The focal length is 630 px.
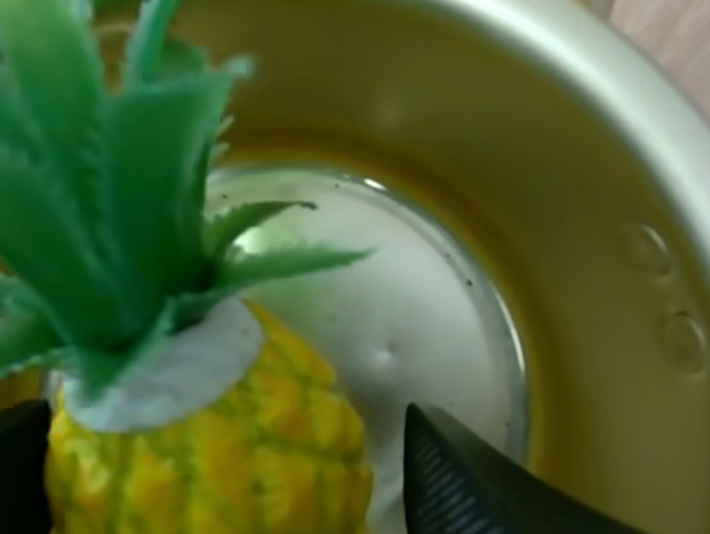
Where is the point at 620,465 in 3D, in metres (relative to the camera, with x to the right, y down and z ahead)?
(0.048, 0.036, 0.119)

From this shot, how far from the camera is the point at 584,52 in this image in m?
0.092

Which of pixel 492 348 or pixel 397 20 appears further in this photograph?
pixel 492 348

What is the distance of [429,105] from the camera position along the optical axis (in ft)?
0.404

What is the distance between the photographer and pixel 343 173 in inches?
6.23

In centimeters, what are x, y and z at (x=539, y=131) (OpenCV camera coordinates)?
(3.1, -2.3, 10.8)

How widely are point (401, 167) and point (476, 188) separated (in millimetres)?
21

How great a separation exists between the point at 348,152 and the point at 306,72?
3.0cm

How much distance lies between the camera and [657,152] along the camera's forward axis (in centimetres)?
9.1

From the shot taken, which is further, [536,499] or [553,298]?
[553,298]

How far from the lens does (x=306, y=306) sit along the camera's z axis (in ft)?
0.513

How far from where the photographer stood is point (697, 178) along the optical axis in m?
0.090

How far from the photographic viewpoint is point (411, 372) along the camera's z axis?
0.506ft

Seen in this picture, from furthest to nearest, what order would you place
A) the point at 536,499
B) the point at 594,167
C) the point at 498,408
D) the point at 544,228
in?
1. the point at 498,408
2. the point at 544,228
3. the point at 594,167
4. the point at 536,499

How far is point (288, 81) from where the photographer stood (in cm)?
12.9

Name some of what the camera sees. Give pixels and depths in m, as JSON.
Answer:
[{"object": "gold pot", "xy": [621, 188], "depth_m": 0.100}]

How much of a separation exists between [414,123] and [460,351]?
0.057 meters
